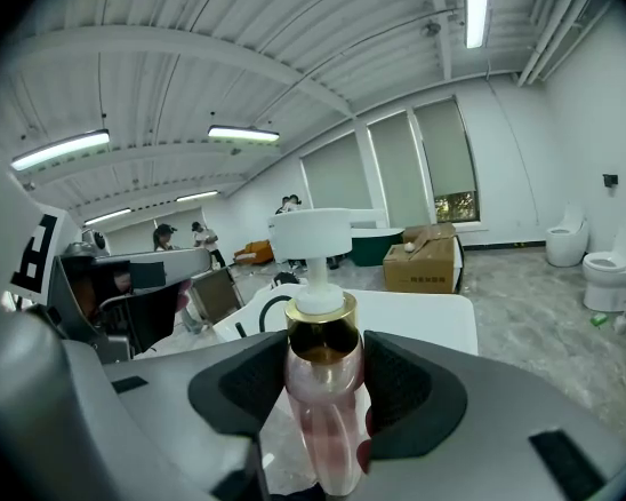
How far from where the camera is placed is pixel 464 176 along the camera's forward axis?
6.466ft

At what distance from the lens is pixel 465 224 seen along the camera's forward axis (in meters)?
2.139

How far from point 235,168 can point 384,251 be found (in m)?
4.172

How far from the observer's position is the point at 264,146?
3.319 metres

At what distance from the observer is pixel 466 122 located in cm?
162.4

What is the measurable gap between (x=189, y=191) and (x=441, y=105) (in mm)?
5898

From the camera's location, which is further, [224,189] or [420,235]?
[224,189]

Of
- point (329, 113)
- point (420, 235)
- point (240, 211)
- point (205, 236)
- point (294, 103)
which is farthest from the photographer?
point (240, 211)

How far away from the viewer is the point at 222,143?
2.658 m

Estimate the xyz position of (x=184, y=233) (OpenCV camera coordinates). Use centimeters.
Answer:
(-403.5, -51.5, 482.8)

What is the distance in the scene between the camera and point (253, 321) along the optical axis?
1.098 m

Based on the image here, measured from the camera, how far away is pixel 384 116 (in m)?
2.395

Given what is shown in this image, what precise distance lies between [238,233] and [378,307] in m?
5.898

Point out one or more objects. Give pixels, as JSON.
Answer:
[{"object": "bottle", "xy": [322, 430]}]

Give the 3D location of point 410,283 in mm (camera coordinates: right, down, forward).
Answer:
(1030, 348, 1648)

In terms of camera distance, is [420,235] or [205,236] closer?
[420,235]

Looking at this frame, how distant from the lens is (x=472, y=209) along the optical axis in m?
2.062

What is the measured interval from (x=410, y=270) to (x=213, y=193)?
518.5 cm
